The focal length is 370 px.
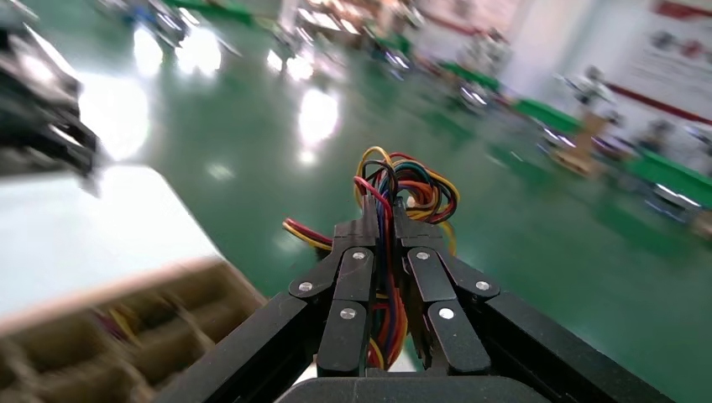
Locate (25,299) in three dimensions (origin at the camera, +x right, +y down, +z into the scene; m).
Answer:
(-0.700, 0.197, 0.764)

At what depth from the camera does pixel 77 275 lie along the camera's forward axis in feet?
2.756

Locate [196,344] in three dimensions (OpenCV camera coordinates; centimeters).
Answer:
(-24.8, 21.3, 55.8)

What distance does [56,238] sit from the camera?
0.905 m

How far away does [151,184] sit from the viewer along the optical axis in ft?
3.862

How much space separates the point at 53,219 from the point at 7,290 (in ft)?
0.787

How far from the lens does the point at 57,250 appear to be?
2.885 feet

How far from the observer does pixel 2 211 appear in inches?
36.49

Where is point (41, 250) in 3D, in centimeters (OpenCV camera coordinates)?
(-75.7, 10.8, 86.6)

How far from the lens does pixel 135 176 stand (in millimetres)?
1185

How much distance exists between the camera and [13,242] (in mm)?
864

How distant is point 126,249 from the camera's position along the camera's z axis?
3.087ft

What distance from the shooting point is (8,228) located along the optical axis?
2.918 feet
